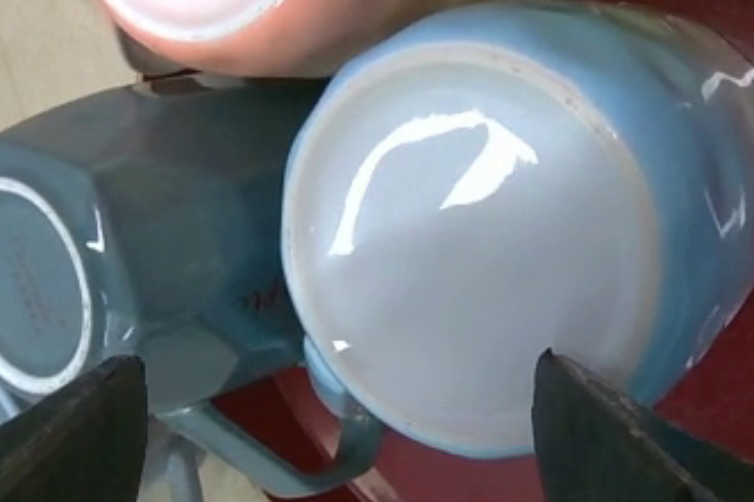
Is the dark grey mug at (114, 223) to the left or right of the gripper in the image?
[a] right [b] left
[b]
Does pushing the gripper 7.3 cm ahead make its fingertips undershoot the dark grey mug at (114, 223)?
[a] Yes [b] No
[b]
